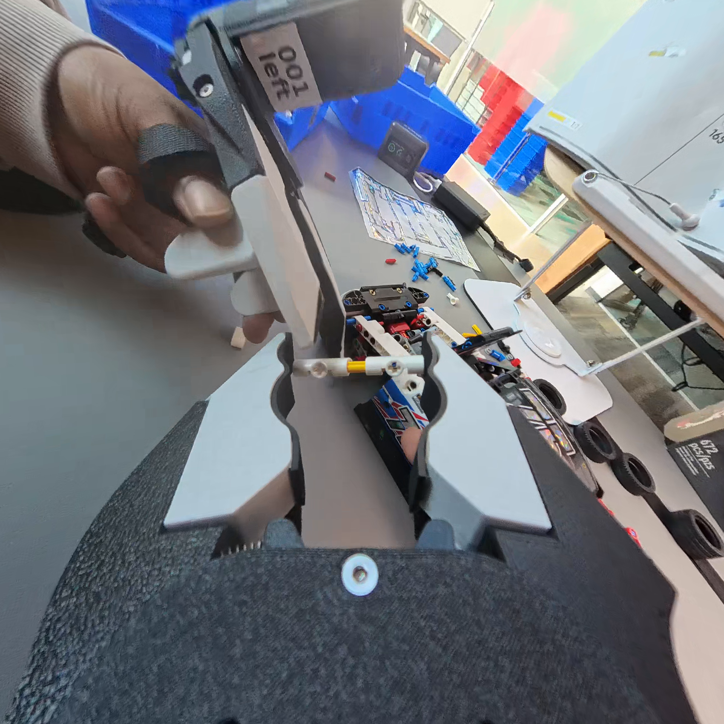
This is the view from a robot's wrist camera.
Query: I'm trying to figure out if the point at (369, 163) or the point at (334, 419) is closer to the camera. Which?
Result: point at (334, 419)
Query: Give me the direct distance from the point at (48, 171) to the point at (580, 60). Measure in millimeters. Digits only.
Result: 5040
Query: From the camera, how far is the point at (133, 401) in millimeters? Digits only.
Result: 162
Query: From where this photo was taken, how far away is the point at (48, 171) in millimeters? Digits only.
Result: 154
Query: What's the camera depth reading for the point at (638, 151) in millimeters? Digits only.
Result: 281
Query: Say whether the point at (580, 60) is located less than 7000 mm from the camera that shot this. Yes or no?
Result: yes
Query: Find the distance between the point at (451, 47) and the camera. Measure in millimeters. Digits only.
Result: 2877
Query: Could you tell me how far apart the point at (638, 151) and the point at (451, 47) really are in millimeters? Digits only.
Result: 3854
